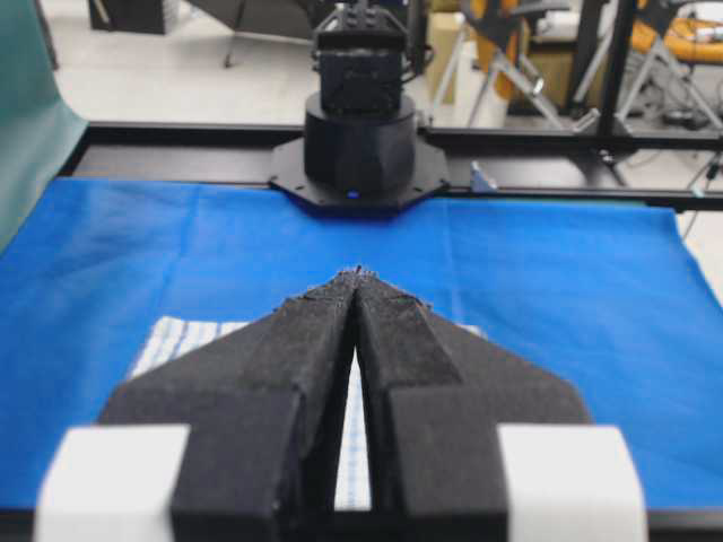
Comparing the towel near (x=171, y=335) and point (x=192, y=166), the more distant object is point (x=192, y=166).
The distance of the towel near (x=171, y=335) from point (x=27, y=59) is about 76.8 cm.
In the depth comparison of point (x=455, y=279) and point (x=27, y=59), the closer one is point (x=455, y=279).
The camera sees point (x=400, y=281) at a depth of 63.9 cm.
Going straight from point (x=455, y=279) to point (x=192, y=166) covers 37.0 cm.
